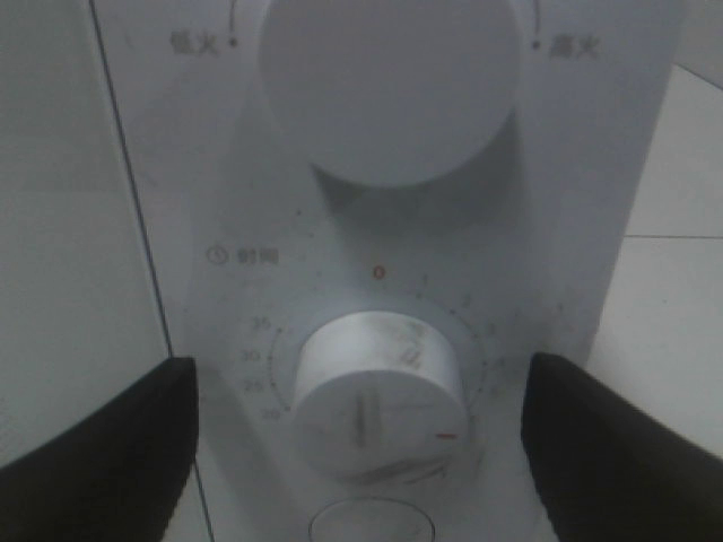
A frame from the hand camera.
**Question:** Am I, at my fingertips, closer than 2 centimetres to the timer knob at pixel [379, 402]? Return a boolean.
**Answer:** True

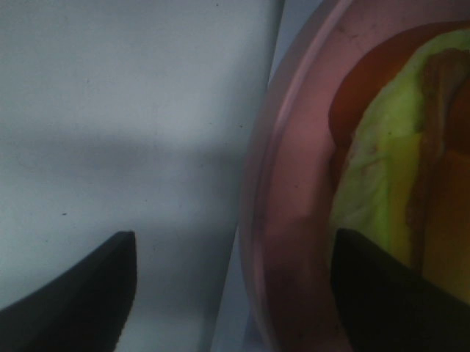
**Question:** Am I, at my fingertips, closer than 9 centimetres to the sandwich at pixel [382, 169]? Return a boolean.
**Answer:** True

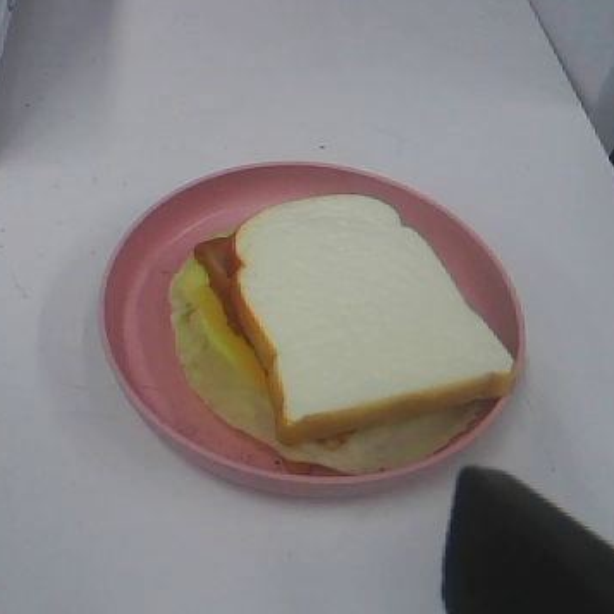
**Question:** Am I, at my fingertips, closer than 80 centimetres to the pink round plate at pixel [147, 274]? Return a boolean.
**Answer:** True

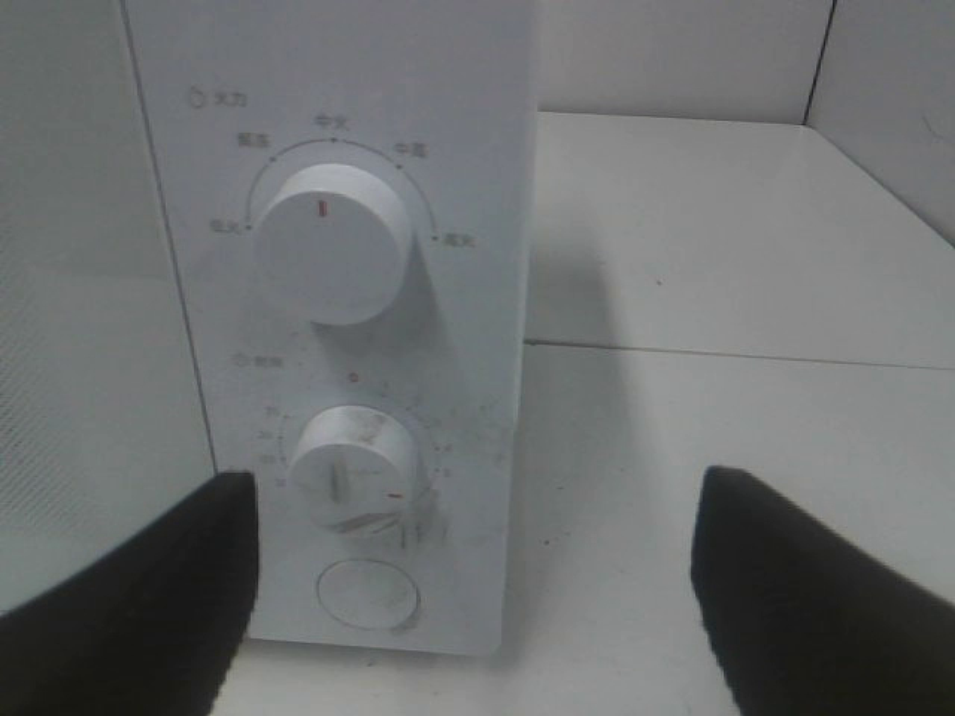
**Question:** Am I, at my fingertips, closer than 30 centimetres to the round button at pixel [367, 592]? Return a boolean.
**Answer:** True

